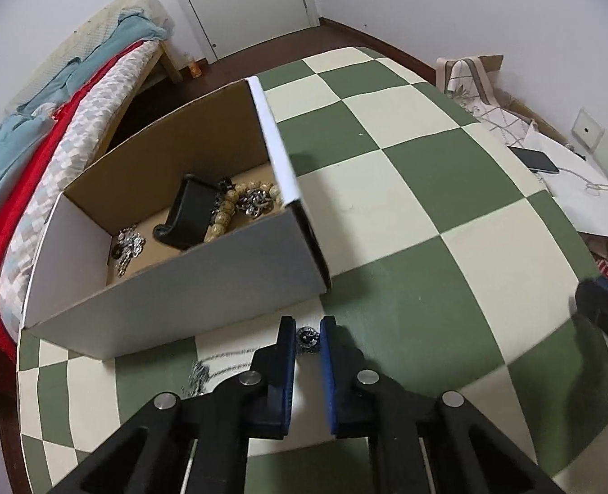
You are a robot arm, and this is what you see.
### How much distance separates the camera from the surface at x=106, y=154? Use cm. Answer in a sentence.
In camera coordinates, the surface at x=106, y=154 has a depth of 15.2 cm.

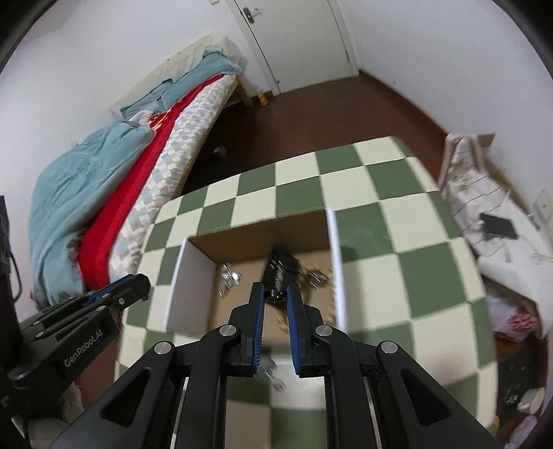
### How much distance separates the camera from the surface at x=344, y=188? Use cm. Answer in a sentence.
In camera coordinates, the surface at x=344, y=188 has a depth of 29.5 cm.

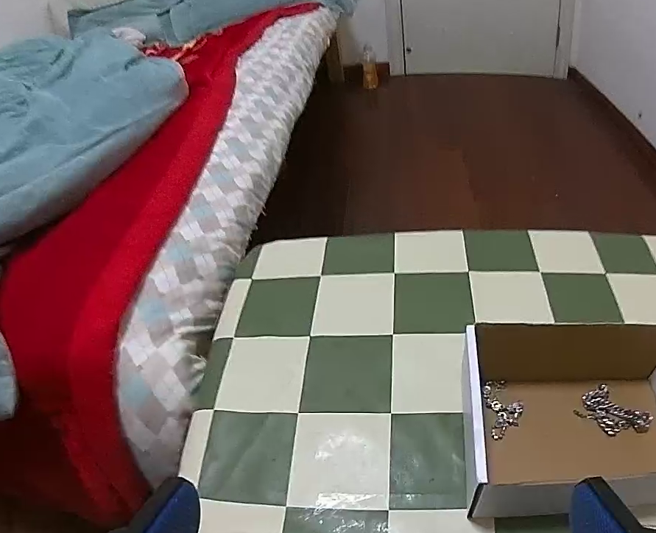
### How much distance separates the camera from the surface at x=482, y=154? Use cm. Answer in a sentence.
In camera coordinates, the surface at x=482, y=154 has a depth of 147.2 cm.

